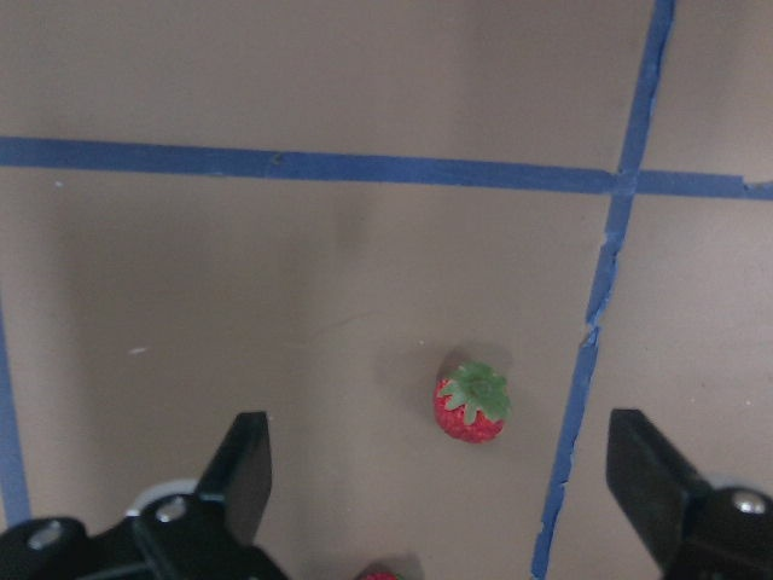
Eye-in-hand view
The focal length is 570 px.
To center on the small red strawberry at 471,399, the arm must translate right.
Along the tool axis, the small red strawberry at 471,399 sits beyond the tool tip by 2 inches.
